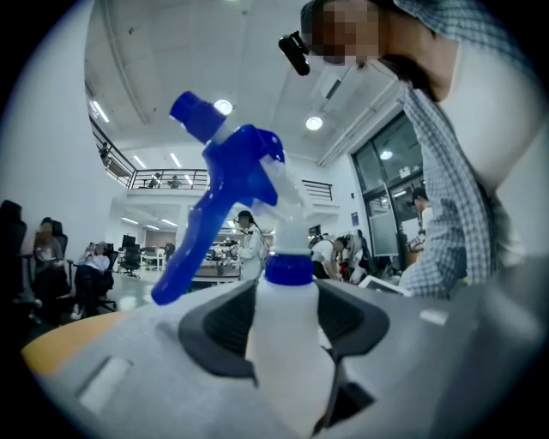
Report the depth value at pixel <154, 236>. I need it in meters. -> Depth: 4.505 meters.
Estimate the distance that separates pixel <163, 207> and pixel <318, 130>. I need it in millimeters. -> About 5646 millimeters apart.
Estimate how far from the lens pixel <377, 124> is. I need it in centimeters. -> About 233.3 centimeters.
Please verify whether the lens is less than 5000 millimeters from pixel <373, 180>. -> Yes
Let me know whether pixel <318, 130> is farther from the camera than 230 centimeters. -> Yes
